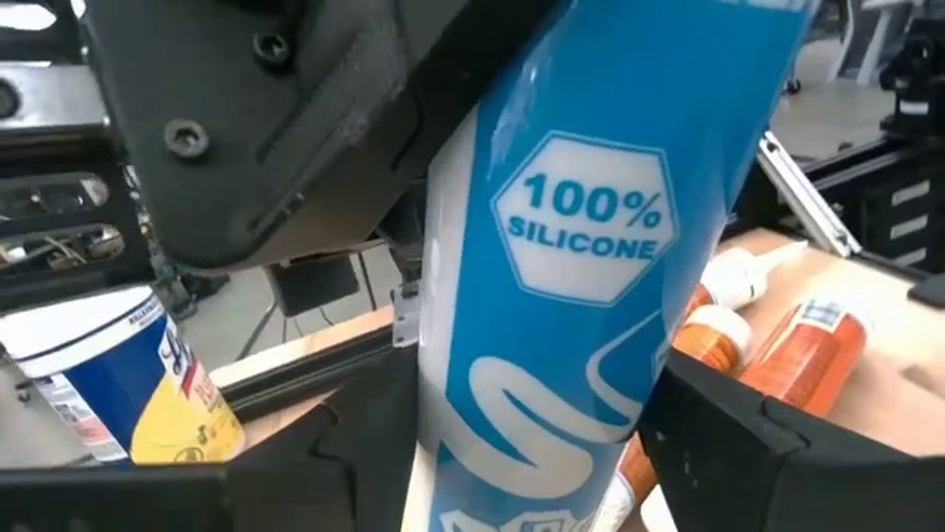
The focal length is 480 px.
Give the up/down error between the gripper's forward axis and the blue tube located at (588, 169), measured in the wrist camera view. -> Approximately 4.7 centimeters up.
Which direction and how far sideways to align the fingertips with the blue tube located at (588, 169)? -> Maybe 0.4 centimeters to the right.
